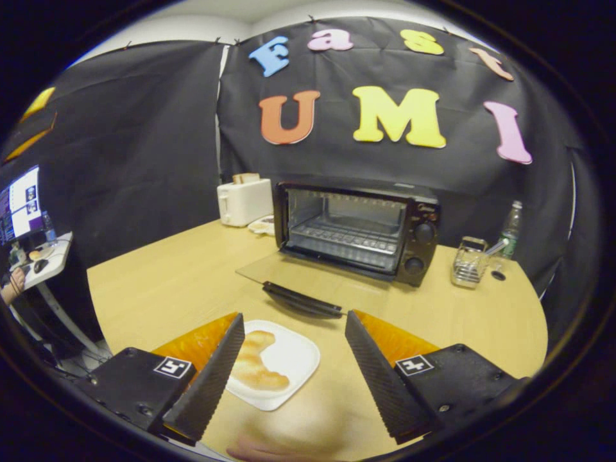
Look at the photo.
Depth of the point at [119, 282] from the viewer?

about 34.1 cm

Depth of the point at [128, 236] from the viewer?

about 78.2 cm

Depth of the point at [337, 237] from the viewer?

about 50.7 cm

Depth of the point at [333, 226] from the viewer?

about 58.1 cm

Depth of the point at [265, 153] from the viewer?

about 91.9 cm

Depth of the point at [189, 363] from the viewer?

about 6.3 cm

